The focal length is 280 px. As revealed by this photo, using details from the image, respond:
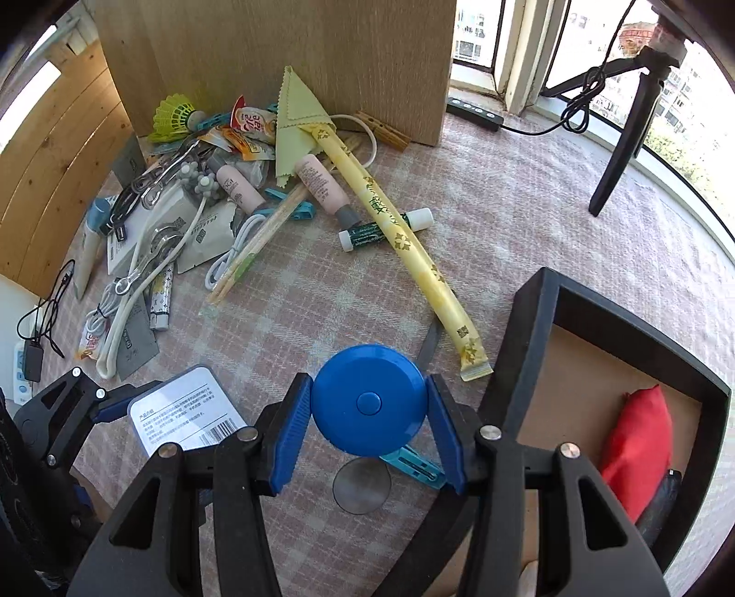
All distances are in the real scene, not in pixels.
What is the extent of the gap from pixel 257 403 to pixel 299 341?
0.06 m

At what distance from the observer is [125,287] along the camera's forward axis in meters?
0.18

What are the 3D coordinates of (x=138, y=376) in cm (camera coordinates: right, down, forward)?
(-22.2, 6.8, 19.9)

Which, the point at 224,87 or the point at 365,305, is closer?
the point at 365,305

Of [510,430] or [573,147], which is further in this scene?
[573,147]

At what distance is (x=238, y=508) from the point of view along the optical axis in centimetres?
4.8

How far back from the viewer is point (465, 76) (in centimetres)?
24.7

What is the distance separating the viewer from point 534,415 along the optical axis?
0.528 feet

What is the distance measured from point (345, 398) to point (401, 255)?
0.10 metres

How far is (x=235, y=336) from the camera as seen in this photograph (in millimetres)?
200

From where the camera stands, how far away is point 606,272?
18.4cm

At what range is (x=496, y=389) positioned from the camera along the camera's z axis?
154 mm

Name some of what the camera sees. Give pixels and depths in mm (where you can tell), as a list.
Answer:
- window [574,46]
- tabletop [528,221]: 203 mm
- wooden board [276,55]
- red pouch [639,436]
- tripod [620,143]
- black tray [528,322]: 143 mm

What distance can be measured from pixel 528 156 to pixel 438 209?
13.0cm

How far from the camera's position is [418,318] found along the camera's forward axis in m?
0.19

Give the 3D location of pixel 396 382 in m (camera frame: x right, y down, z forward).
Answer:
(0.011, 0.031, 0.111)

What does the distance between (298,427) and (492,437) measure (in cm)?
6.5

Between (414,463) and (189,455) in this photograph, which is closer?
(189,455)
